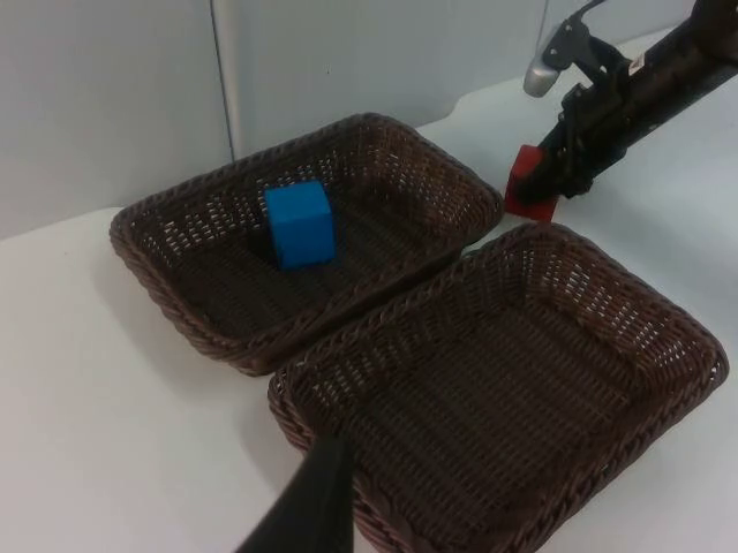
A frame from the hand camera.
Input: Determine whether the blue cube at (x=299, y=225) is wider than 8 cm.
(A) Yes
(B) No
Output: B
Input: I'm trying to tell which is farther from the camera, the blue cube at (x=299, y=225) or the red cube at (x=531, y=209).
(A) the blue cube
(B) the red cube
Output: B
Input: what is distance between the blue cube at (x=299, y=225) and the red cube at (x=531, y=209)
(A) 11.2 cm
(B) 48.7 cm
(C) 23.3 cm
Output: C
